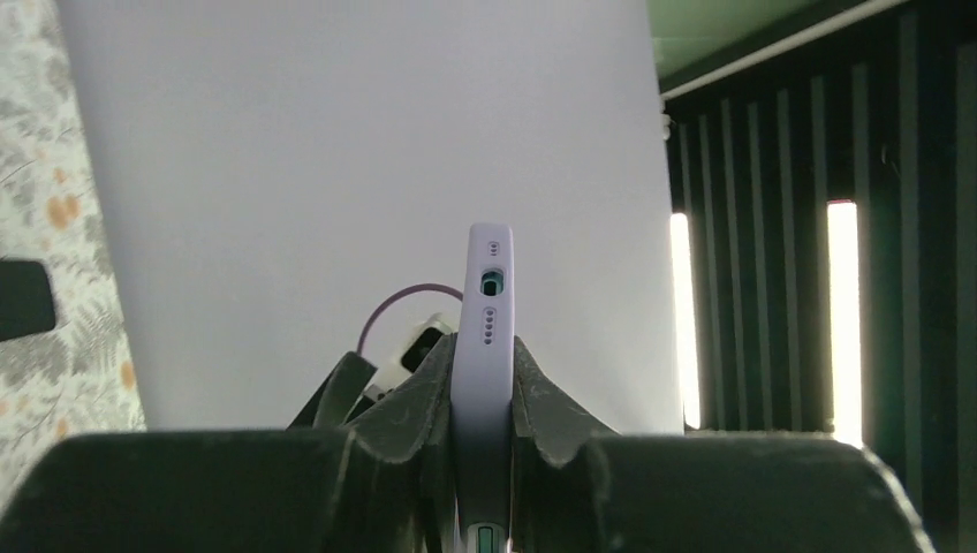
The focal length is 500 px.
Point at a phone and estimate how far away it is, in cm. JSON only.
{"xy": [486, 327], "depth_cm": 10.9}
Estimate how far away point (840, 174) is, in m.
1.801
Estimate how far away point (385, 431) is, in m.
0.076
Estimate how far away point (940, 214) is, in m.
1.539
